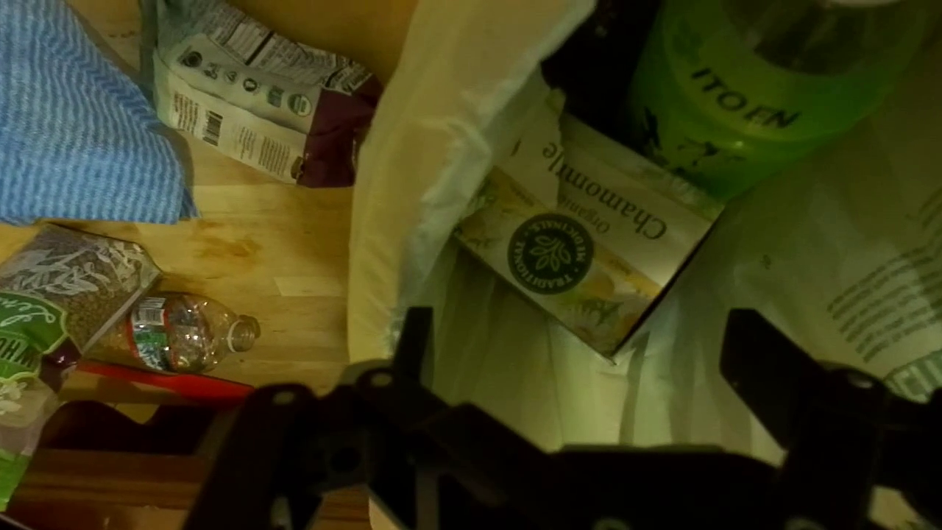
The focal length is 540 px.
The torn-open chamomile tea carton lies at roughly 20.3 cm from the camera.
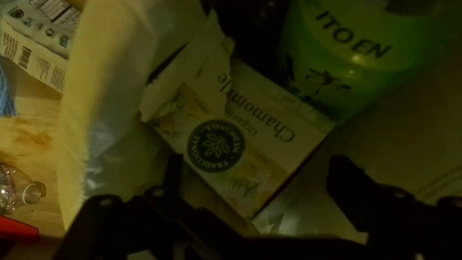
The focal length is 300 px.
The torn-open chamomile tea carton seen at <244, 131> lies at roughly 16.7 cm from the camera.
